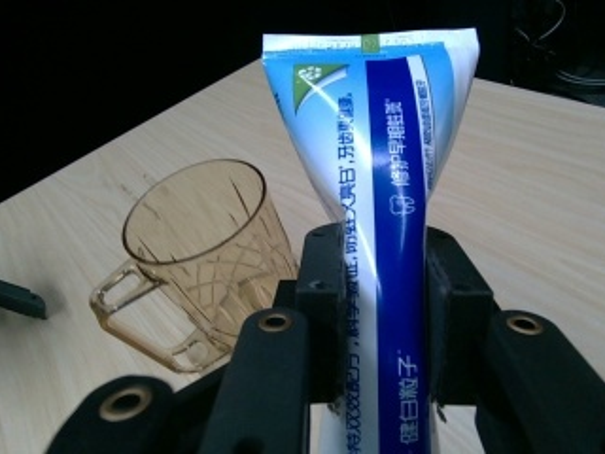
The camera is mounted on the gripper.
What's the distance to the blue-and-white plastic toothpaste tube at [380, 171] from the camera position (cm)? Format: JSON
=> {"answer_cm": 8.7}
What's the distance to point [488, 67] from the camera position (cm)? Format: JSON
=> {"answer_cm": 126.3}
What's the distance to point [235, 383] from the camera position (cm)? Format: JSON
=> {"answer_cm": 5.7}
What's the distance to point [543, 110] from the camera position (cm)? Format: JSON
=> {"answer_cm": 35.8}
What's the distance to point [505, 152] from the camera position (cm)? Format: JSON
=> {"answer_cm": 33.2}
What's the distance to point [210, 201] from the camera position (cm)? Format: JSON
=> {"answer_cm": 25.2}
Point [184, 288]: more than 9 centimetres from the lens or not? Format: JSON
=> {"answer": true}
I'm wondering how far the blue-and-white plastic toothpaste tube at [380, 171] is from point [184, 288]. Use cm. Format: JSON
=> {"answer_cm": 14.5}
